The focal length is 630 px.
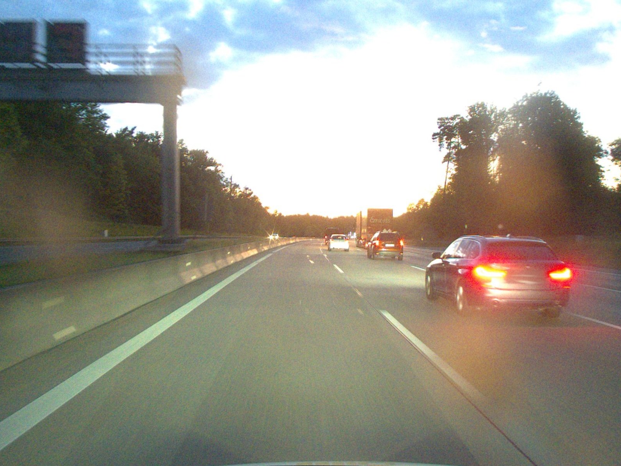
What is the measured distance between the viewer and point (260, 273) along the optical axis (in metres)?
21.4

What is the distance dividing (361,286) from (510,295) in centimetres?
737

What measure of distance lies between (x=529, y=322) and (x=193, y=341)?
5.66 m

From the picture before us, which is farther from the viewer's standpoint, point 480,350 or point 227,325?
point 227,325

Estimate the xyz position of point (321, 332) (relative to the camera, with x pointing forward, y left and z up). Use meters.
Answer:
(9.13, -0.16, -1.38)

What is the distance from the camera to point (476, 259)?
36.8 ft

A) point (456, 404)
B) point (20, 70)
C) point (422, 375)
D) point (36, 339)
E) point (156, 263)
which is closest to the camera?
point (456, 404)

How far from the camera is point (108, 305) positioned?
418 inches

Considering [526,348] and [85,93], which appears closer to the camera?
[526,348]

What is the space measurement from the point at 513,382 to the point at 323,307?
618 centimetres

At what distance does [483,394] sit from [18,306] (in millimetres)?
5365

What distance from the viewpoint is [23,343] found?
7.28m

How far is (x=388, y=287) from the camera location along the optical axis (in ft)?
55.4

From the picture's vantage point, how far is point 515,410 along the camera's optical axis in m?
5.36

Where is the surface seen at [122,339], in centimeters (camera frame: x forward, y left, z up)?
(837, 250, -135)

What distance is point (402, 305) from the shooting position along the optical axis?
12.6 metres

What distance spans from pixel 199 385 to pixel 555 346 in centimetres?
487

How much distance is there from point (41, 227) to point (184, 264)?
61.2 meters

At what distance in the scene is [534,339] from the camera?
352 inches

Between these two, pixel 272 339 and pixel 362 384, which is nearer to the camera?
pixel 362 384

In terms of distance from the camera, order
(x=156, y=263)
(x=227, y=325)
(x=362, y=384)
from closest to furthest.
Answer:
(x=362, y=384) → (x=227, y=325) → (x=156, y=263)

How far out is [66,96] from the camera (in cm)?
2291

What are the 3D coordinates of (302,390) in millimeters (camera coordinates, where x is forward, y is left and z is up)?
(5894, 79, -1411)
